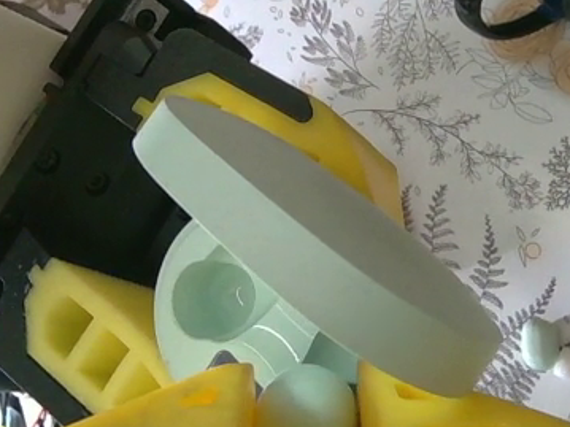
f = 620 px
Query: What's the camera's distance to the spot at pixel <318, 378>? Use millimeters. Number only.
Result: 91
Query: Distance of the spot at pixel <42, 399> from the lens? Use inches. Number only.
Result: 5.1
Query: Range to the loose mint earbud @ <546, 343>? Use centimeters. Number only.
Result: 26.4
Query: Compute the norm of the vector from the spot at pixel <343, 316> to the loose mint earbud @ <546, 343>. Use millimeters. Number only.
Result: 222
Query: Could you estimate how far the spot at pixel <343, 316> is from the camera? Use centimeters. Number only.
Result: 7.2
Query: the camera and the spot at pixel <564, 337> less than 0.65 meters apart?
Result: yes
